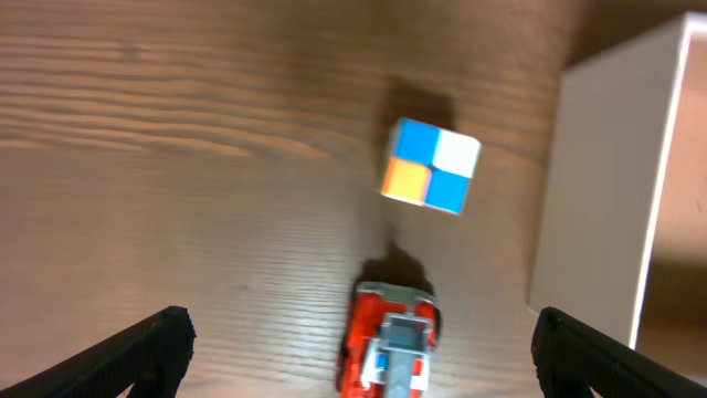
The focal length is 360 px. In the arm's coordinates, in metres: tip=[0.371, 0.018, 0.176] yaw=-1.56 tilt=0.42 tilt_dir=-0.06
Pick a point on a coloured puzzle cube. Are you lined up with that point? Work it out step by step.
Coloured puzzle cube: at (433, 155)
Where the gripper would land: (347, 233)
Error right in the picture ~ 0.054 m
Error up in the picture ~ 0.056 m
Picture right, in the arm's axes = (cos(yaw), sin(yaw)) = (cos(-1.56), sin(-1.56)) = (0.011, -1.000)
Picture up, in the arm's axes = (-sin(yaw), cos(yaw)) = (1.000, 0.011)
Move = error right * picture right + error up * picture up = 0.054 * (0.011, -1.000) + 0.056 * (1.000, 0.011) = (0.057, -0.053) m
New position = tip + move = (0.371, 0.018) + (0.057, -0.053) = (0.428, -0.035) m
Distance to move = sqrt(0.057**2 + (-0.053)**2) = 0.078 m
Lined up (within 0.02 m)? 0.078 >= 0.02, so no
